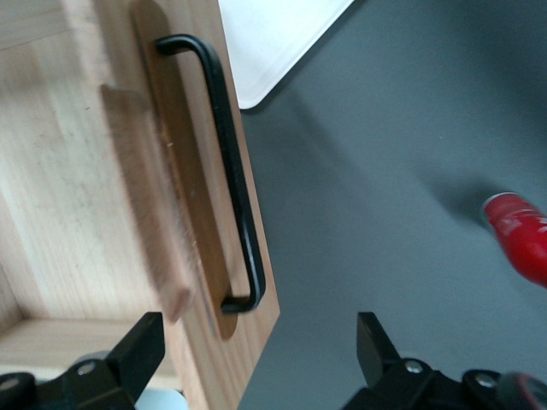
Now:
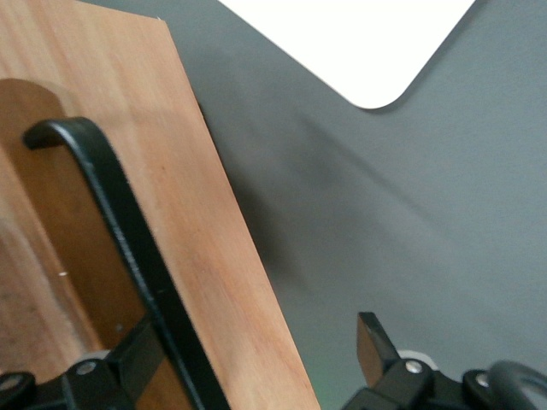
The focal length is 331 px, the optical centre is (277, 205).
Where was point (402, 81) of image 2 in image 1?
[260, 97]
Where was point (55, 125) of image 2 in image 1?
moved
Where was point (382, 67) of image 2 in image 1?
[248, 84]
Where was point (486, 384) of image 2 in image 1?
on the gripper
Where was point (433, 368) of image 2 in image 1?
on the gripper
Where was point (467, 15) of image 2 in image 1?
[302, 64]
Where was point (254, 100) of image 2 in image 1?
hidden
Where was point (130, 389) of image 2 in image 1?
on the gripper
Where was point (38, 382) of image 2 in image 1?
on the gripper
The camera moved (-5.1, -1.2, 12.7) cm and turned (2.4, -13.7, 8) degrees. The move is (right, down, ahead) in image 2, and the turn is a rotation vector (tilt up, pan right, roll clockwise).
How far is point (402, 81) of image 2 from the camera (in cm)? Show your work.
In image 1: (260, 97)
Lens distortion: small
Without the rotation = (260, 97) rotated by (-2.4, 13.7, -8) degrees = (325, 109)
Disparity in x = 325 − 402 = -77 px
Pixels from centre = 325 − 277 = 48 px
Depth = (focal length × move right − pixels from centre × move ahead) / disparity = (331 × (-5.1) − 48 × 12.7) / (-77) = (-1688.1 − 609.6) / (-77) = -2297.7 / (-77) = 29.8 cm
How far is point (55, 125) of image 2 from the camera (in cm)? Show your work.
In image 1: it moved, so can't triangulate
Depth ≈ 11.6 cm
